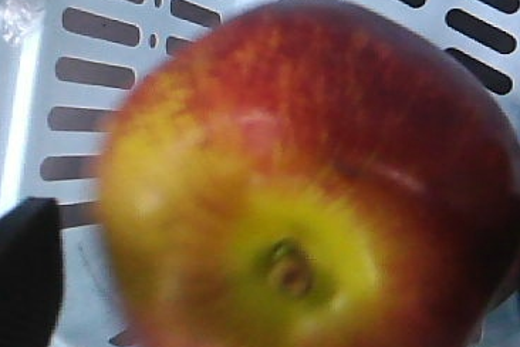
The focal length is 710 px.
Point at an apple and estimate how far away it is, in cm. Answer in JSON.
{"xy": [316, 215], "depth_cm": 10.9}
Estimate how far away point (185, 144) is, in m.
0.110
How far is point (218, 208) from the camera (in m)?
0.109
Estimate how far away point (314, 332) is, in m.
0.106
